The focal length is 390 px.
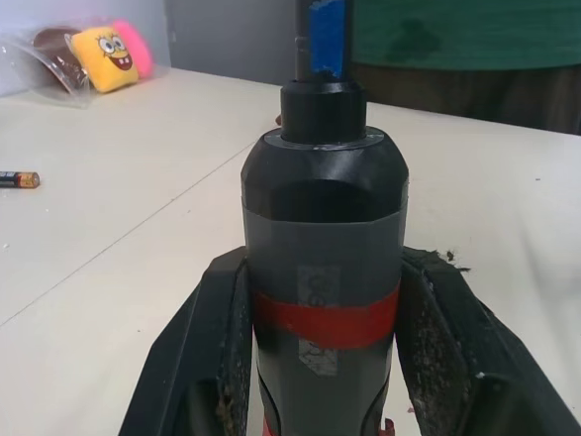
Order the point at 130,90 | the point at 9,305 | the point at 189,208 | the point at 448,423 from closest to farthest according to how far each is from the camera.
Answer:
the point at 448,423
the point at 9,305
the point at 189,208
the point at 130,90

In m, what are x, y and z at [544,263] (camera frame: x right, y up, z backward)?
(0.210, -0.037, -0.319)

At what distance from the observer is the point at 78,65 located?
2.070 ft

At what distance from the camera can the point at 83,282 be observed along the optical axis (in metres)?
0.28

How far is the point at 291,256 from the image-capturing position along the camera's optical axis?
7.2cm

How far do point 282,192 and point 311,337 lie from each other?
2.9 cm

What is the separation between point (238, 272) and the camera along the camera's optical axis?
78mm

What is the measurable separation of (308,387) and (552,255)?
12.97 inches

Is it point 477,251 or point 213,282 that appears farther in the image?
point 477,251

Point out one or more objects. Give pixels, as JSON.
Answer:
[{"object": "red band", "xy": [325, 319]}]

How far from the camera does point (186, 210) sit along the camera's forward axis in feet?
1.21

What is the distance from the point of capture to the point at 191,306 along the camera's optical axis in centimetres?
7.0

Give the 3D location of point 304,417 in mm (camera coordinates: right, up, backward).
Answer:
(3, -45, -86)

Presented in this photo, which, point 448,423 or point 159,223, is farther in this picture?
point 159,223

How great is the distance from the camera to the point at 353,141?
7.3cm

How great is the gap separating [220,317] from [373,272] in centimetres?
2.9

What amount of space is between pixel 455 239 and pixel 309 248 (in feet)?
1.00

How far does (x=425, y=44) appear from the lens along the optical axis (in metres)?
0.63
